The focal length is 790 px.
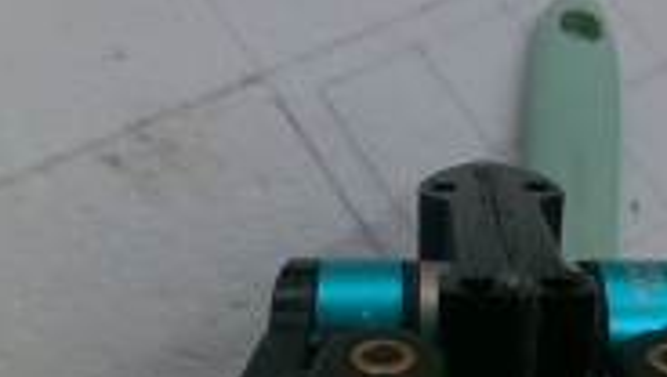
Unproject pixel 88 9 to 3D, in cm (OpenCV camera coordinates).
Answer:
(-4.1, -3.0, 13.7)

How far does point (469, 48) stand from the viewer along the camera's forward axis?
13.9 cm

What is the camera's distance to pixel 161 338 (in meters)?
0.110

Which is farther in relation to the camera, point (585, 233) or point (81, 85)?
point (81, 85)

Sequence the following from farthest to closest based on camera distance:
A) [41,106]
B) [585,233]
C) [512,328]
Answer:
[41,106] → [585,233] → [512,328]

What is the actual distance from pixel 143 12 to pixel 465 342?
9.0 cm

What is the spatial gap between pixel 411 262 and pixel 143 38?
75 millimetres

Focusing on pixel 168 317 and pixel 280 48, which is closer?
pixel 168 317

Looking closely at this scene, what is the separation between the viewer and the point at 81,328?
11.1 cm

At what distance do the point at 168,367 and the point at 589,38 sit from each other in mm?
92

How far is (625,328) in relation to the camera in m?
0.075

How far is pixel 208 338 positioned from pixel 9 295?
0.092ft

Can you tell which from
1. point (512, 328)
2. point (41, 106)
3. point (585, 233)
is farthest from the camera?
point (41, 106)

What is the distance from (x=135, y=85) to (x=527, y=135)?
6.4 centimetres

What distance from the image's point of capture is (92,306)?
11.2 cm

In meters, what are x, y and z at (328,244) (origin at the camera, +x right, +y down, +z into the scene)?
(-0.001, 0.008, 0.119)

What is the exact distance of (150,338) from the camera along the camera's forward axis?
0.110 m

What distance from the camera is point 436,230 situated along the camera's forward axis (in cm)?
9.0

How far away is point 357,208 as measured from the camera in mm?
122

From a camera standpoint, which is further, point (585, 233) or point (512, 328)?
point (585, 233)

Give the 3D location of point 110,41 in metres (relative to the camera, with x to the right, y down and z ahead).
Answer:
(-0.036, -0.024, 0.134)

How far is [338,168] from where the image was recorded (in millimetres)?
125
